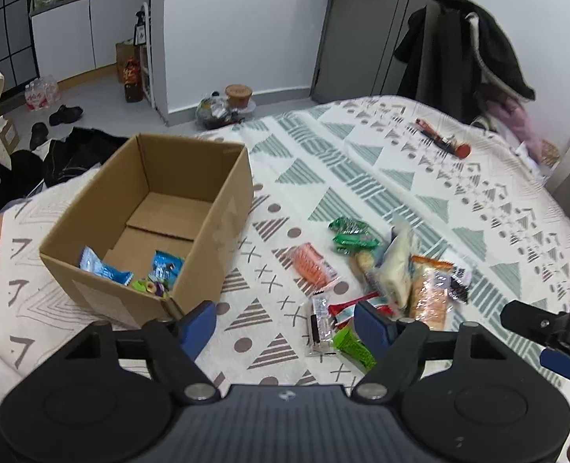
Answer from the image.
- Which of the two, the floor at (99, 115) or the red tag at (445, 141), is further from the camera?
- The floor.
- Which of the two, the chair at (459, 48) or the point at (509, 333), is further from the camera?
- The chair at (459, 48).
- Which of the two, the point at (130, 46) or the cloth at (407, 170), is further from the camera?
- The point at (130, 46).
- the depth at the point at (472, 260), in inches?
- 13.9 in.
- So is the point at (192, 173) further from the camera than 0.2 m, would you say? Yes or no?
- Yes.
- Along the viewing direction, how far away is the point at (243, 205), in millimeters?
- 318 mm.
